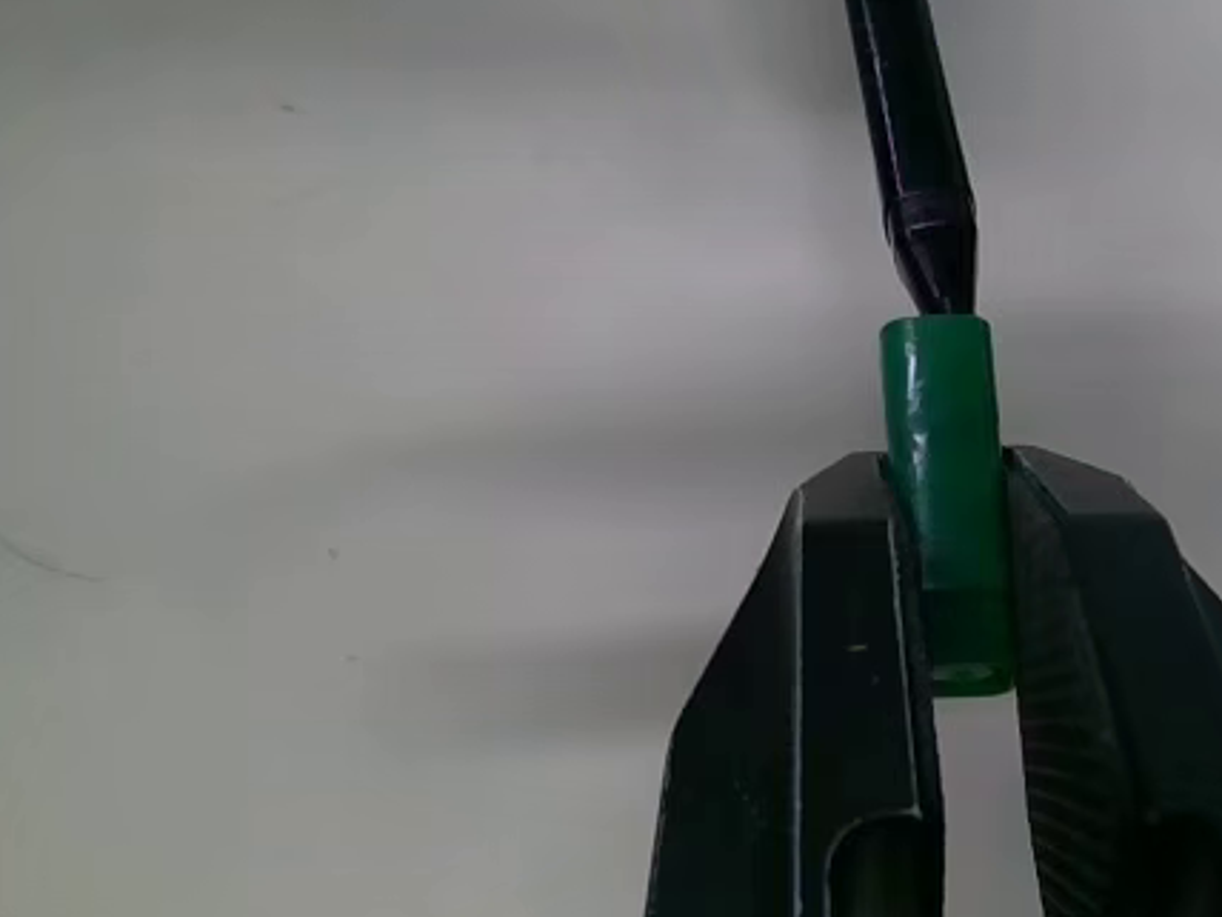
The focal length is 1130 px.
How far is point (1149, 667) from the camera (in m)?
0.066
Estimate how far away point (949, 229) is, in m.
0.113
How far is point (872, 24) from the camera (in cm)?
12.6
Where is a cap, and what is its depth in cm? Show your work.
Location: (935, 467)
Endpoints: (931, 314), (968, 695)
Size in the image = √((968 − 931)² + (695 − 314)²) = 383 px
Physical size ≈ 3.4 cm
Depth = focal length × physical size ÷ size in the image = 1130 × 3.4 ÷ 383 = 10.0 cm
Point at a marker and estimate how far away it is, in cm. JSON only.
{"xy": [895, 64], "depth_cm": 12.1}
